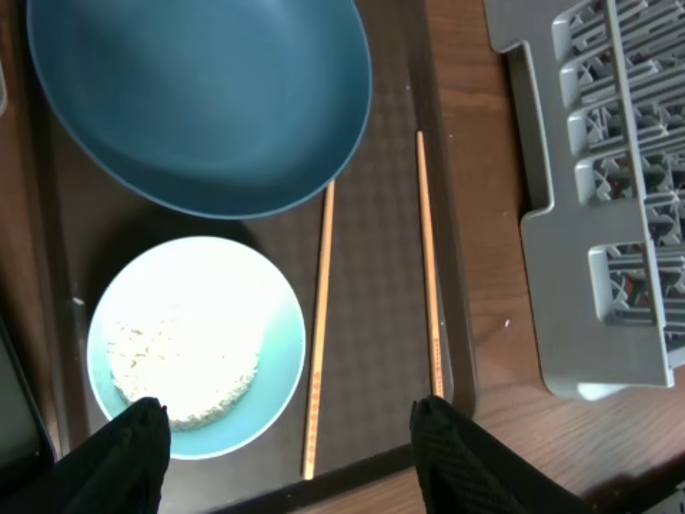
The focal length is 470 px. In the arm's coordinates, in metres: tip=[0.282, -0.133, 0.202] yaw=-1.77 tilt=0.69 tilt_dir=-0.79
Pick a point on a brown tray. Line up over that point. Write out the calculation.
Brown tray: at (103, 226)
Where the gripper would land: (145, 345)
Offset right in the picture: about -0.025 m
Offset up in the picture: about 0.070 m
Picture right, in the arm's axes = (cos(yaw), sin(yaw)) = (cos(-1.77), sin(-1.77)) = (-0.198, -0.980)
Picture up, in the arm's axes = (-sin(yaw), cos(yaw)) = (0.980, -0.198)
Move = offset right * picture right + offset up * picture up = -0.025 * (-0.198, -0.980) + 0.070 * (0.980, -0.198) = (0.074, 0.011) m
Target = tip + move = (0.282, -0.133) + (0.074, 0.011) = (0.356, -0.122) m
Length of the move = sqrt(0.074^2 + 0.011^2) = 0.075 m
Already lined up (within 0.02 m)? 0.075 >= 0.02, so no
